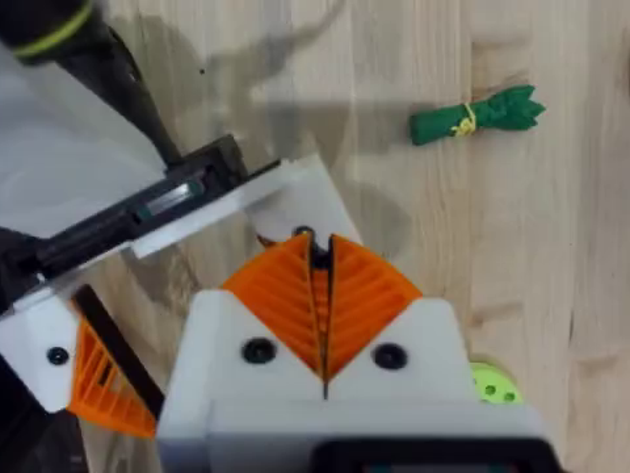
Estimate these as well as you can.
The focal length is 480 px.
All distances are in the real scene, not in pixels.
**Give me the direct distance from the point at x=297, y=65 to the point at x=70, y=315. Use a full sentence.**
Going straight from the point at x=297, y=65 to the point at x=70, y=315 covers 24.5 cm.

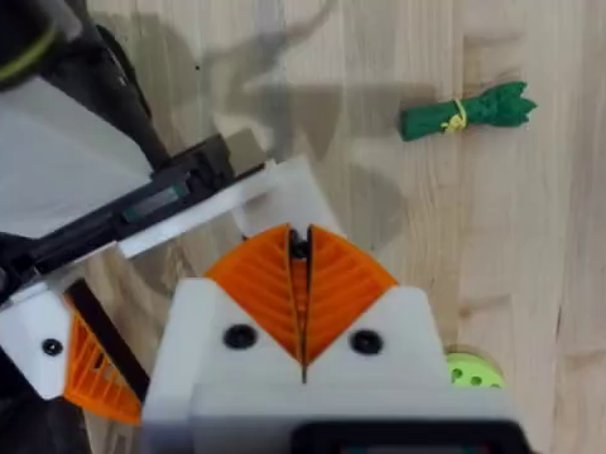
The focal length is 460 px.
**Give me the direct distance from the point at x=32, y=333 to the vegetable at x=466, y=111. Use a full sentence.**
Going straight from the point at x=32, y=333 to the vegetable at x=466, y=111 covers 32.0 cm.

